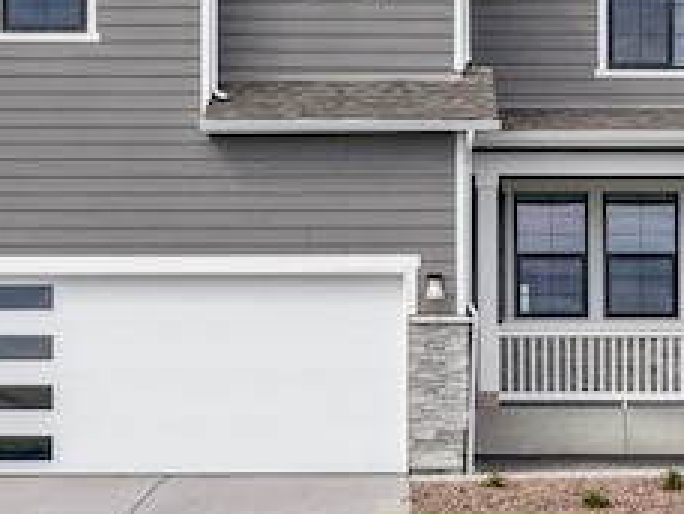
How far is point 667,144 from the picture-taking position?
68.9 feet

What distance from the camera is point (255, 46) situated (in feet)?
68.7

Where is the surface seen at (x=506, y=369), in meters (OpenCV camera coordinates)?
(1.71, 1.17, 21.79)

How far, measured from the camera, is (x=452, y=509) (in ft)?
55.6

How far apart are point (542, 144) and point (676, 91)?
2.16 m

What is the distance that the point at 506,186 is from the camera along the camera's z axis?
2257 centimetres

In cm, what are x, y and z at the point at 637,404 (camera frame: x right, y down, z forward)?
(306, 153, 2156)

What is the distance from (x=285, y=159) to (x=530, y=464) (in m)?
3.99

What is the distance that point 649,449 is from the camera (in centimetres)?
2126

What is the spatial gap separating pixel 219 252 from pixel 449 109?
2.58 metres

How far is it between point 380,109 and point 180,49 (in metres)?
2.01

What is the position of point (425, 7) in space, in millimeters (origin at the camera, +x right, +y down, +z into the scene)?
(836, -2502, 20821)

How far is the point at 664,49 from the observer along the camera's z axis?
22.4 meters

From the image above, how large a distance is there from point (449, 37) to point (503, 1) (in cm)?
191

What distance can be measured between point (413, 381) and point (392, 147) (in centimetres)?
221

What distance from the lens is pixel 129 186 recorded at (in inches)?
788

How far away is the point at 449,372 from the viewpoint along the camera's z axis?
19682 millimetres

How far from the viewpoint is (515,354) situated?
21826 millimetres
